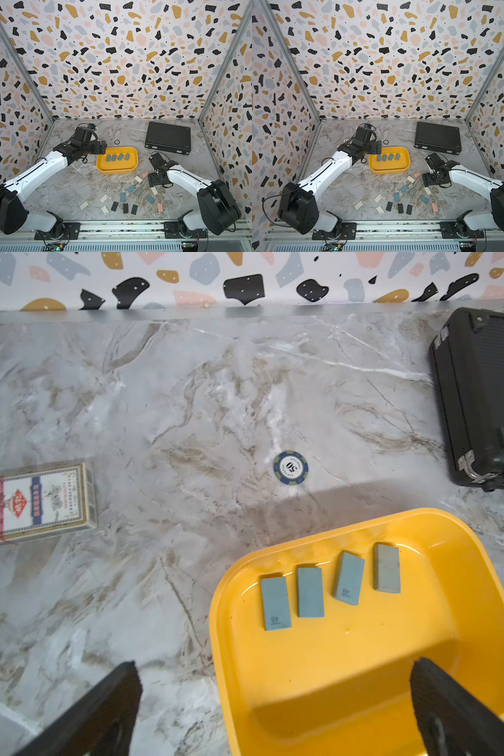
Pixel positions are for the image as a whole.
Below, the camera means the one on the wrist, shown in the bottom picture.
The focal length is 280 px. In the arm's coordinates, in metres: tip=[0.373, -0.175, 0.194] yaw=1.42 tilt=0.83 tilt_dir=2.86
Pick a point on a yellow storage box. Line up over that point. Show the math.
Yellow storage box: at (335, 670)
Spot straight below the gripper: (248, 642)
Gap right in the picture ≈ 0.081 m
Gap up in the picture ≈ -0.023 m
Picture right, in the arm's axes = (cos(yaw), sin(yaw)) = (cos(1.42), sin(1.42)) = (0.150, 0.989)
Picture up, in the arm's axes = (-sin(yaw), cos(yaw)) = (-0.989, 0.150)
Move = gap right × picture right + gap up × picture up = 0.081 × (0.150, 0.989) + (-0.023) × (-0.989, 0.150) = (0.035, 0.077) m
Goal = tip + move = (0.373, -0.175) + (0.035, 0.077) = (0.408, -0.098) m
Distance to move = √(0.035² + 0.077²) = 0.085 m
Lined up already (within 0.02 m)? 0.085 ≥ 0.02, so no
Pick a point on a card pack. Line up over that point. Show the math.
Card pack: at (36, 502)
Spot straight below the gripper: (248, 642)
Gap right in the picture ≈ -0.198 m
Gap up in the picture ≈ 0.113 m
Picture right, in the arm's axes = (cos(yaw), sin(yaw)) = (cos(1.42), sin(1.42)) = (0.150, 0.989)
Picture up, in the arm's axes = (-sin(yaw), cos(yaw)) = (-0.989, 0.150)
Move = gap right × picture right + gap up × picture up = -0.198 × (0.150, 0.989) + 0.113 × (-0.989, 0.150) = (-0.141, -0.179) m
Goal = tip + move = (0.373, -0.175) + (-0.141, -0.179) = (0.232, -0.354) m
Distance to move = √((-0.141)² + (-0.179)²) = 0.228 m
Lined up already (within 0.02 m)? 0.228 ≥ 0.02, so no
